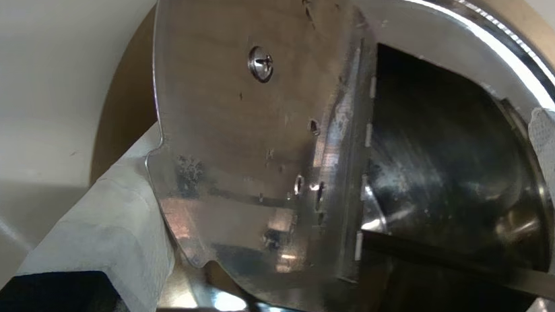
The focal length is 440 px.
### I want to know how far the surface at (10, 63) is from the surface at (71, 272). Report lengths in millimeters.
118 mm

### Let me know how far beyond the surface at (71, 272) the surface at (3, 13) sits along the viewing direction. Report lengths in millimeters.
92 mm

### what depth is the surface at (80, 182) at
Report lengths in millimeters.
161 mm

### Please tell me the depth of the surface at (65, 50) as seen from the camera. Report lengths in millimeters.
175 mm

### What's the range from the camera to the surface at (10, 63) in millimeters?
167 mm

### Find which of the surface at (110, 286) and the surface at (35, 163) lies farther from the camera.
the surface at (35, 163)

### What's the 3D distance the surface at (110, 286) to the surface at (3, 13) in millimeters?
138 mm

